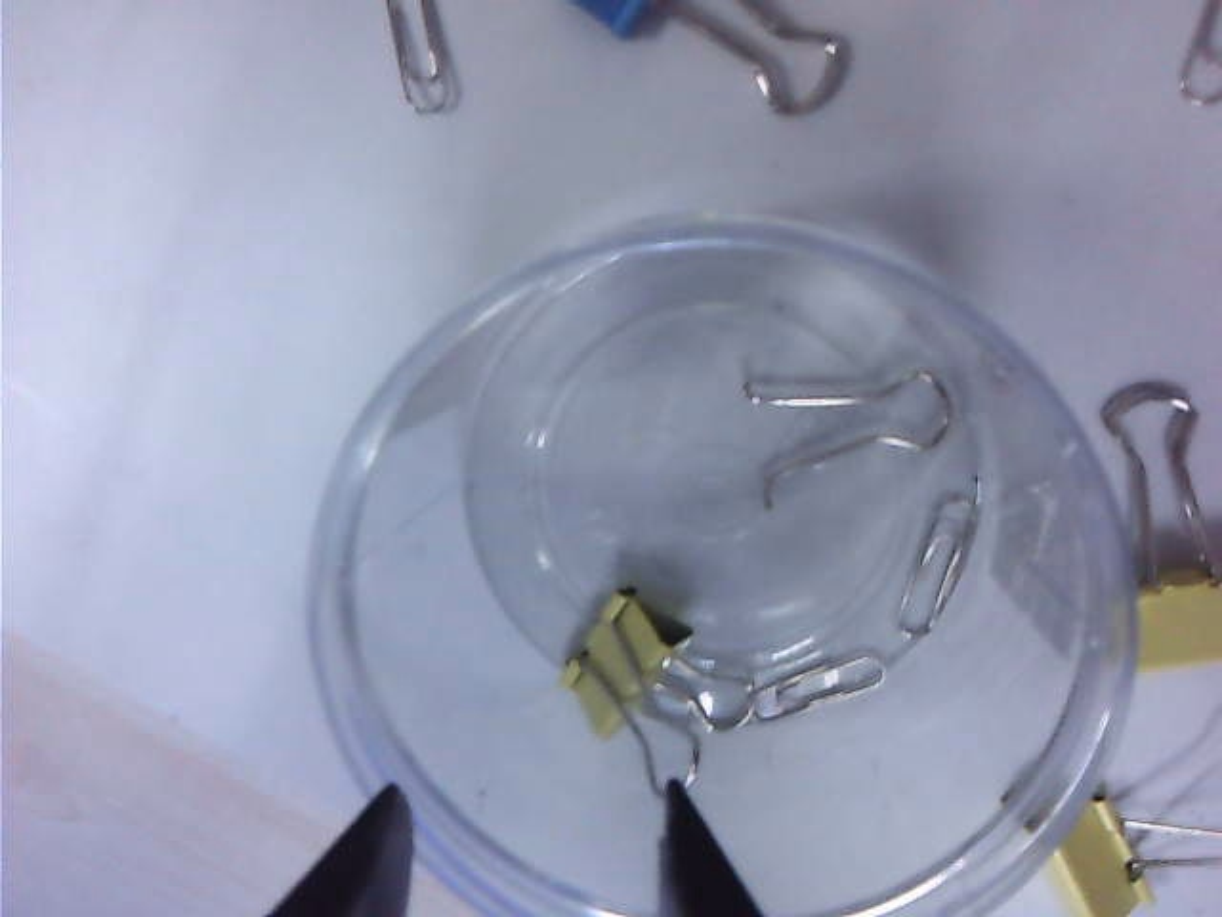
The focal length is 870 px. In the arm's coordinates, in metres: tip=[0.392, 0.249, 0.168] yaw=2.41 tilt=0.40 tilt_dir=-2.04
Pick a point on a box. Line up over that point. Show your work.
Box: pixel (384, 633)
Where the gripper would land: (624, 583)
Gap right in the picture ≈ -0.051 m
Gap up in the picture ≈ -0.015 m
Picture right, in the arm's axes = (cos(yaw), sin(yaw)) = (cos(2.41), sin(2.41)) = (-0.744, 0.668)
Picture up, in the arm's axes = (-sin(yaw), cos(yaw)) = (-0.668, -0.744)
Move = gap right × picture right + gap up × picture up = -0.051 × (-0.744, 0.668) + (-0.015) × (-0.668, -0.744) = (0.048, -0.023) m
Goal = tip + move = (0.392, 0.249) + (0.048, -0.023) = (0.440, 0.226) m
Distance to move = √(0.048² + (-0.023)²) = 0.053 m
Already lined up (within 0.02 m)? 0.053 ≥ 0.02, so no
